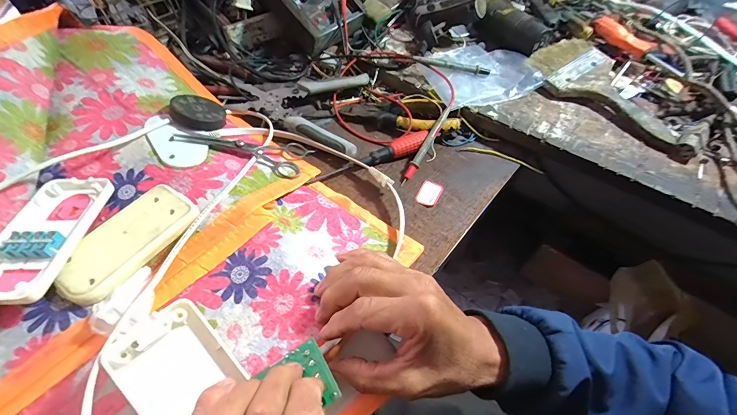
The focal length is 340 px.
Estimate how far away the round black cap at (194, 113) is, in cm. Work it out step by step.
Opposite edges: (168, 108), (226, 115)
Physical size parallel to the image plane ≈ 6.8 cm
Size in pixels = √((226 − 168)² + (115 − 108)²) = 58 px
Depth = focal length × physical size / size in pixels = 340 × 6.8 / 58 = 39.9 cm
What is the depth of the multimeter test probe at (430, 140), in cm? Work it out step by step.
Opposite edges: (451, 105), (401, 184)
Physical size parallel to the image plane ≈ 11.6 cm
Size in pixels = √((451 − 401)² + (184 − 105)²) = 93 px
Depth = focal length × physical size / size in pixels = 340 × 11.6 / 93 = 42.4 cm
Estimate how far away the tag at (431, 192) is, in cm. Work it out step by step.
Opposite edges: (435, 182), (423, 206)
Physical size parallel to the image plane ≈ 3.1 cm
Size in pixels = √((435 − 423)² + (206 − 182)²) = 27 px
Depth = focal length × physical size / size in pixels = 340 × 3.1 / 27 = 39.0 cm
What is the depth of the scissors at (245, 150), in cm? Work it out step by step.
Opposite edges: (173, 133), (299, 174)
Physical size parallel to the image plane ≈ 15.1 cm
Size in pixels = √((299 − 173)² + (174 − 133)²) = 133 px
Depth = focal length × physical size / size in pixels = 340 × 15.1 / 133 = 38.6 cm
